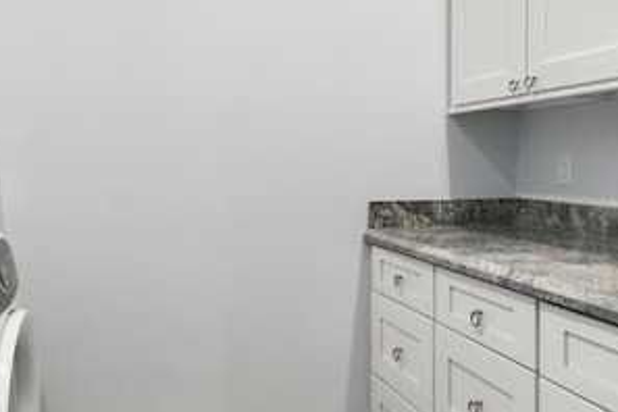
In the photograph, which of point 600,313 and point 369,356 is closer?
point 600,313

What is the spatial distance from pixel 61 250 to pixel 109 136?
1.18 ft

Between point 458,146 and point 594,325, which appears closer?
point 594,325

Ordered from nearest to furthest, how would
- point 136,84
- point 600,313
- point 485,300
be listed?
point 600,313, point 485,300, point 136,84

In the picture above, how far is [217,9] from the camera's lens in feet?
6.37

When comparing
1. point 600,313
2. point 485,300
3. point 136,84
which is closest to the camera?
point 600,313

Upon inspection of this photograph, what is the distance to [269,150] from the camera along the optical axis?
6.62ft

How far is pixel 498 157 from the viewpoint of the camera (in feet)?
7.40

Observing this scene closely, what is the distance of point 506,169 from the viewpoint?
7.45ft

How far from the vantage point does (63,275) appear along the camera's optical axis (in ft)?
6.15

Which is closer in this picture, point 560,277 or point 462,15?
point 560,277

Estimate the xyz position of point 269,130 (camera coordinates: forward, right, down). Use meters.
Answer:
(2.01, -0.12, -0.25)

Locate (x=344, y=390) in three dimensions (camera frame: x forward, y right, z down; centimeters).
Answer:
(215, 12, 62)

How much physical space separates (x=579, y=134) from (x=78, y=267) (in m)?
1.61

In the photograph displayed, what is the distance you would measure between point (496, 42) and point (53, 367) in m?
1.64

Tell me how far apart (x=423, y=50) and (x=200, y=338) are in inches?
47.4

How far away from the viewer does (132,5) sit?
1878mm

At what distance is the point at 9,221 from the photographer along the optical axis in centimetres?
183

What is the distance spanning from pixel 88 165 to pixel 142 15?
477 mm

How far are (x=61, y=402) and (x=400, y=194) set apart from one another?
1.23 meters

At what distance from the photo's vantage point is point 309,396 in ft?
6.95

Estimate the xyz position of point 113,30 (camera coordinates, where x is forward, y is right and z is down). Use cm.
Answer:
(187, -58, -53)

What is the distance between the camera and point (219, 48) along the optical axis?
195cm
